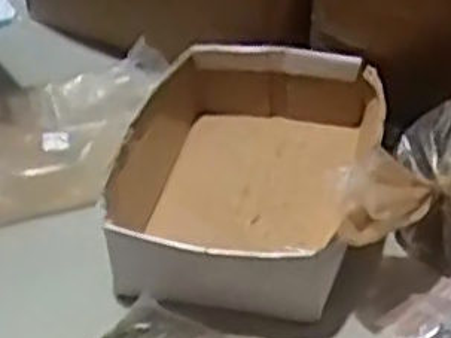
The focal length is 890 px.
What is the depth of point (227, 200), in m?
0.683
